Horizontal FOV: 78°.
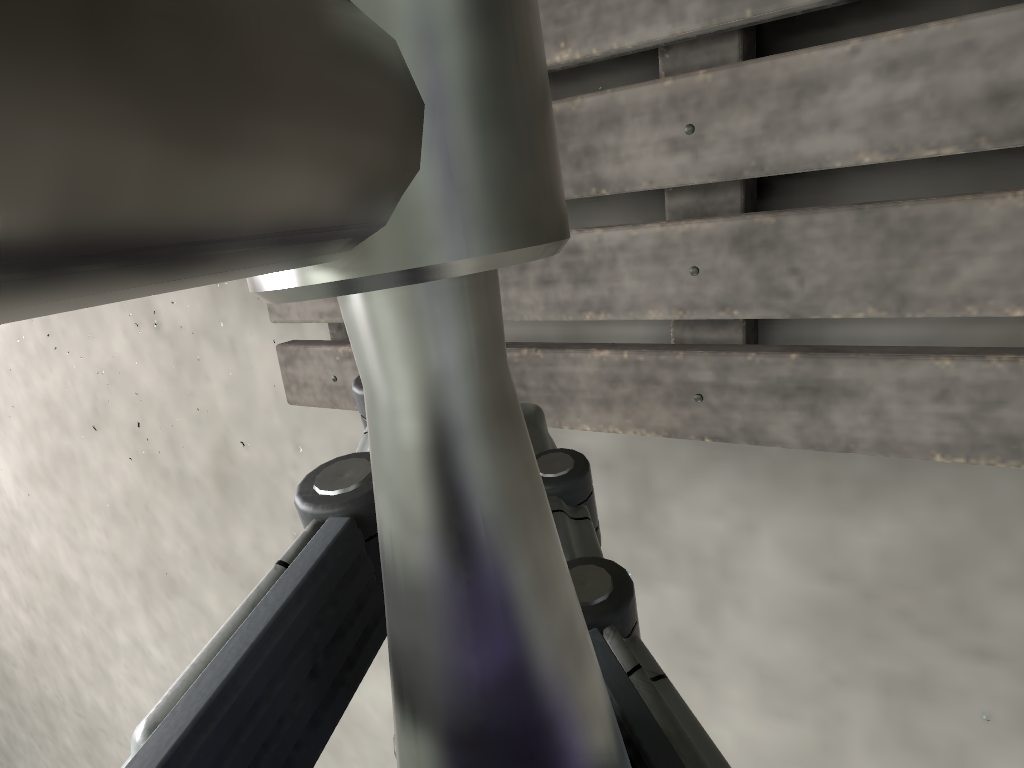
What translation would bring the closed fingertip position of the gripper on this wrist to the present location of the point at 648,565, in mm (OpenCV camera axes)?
(122, 135, 399)

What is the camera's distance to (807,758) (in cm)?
52.7

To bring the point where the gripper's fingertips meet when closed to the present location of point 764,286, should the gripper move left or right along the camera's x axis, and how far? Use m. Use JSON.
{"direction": "right", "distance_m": 0.152}

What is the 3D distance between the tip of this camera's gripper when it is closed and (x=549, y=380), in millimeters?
317

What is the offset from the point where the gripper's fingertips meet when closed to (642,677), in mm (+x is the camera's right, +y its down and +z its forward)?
(21, 16, -68)

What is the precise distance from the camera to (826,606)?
1.581 ft

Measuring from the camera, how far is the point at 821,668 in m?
0.498

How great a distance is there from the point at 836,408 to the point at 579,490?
0.989 feet

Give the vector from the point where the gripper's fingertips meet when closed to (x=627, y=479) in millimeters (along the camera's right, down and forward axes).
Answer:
(101, 58, 385)

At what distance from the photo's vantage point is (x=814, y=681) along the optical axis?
0.504 metres

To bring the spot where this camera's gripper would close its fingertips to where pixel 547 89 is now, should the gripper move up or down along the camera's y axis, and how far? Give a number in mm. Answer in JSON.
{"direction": "up", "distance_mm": 48}

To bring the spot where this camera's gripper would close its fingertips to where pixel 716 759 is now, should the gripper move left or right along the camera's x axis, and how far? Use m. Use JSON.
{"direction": "right", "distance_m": 0.028}

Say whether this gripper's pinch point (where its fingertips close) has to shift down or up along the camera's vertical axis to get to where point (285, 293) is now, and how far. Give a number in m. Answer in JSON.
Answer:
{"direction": "up", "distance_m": 0.030}

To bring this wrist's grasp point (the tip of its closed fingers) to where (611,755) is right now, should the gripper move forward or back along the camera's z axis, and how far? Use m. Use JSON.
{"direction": "back", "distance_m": 0.085}

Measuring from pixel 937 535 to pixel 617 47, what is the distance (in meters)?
0.380

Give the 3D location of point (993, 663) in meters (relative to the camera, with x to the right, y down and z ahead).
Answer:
(0.328, 0.191, 0.434)

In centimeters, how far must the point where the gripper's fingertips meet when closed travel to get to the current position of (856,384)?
29.2

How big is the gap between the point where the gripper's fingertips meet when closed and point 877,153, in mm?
296

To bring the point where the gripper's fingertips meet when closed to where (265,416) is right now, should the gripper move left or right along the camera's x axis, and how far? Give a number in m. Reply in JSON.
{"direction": "left", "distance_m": 0.293}

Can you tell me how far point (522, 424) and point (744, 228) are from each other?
13.73 inches
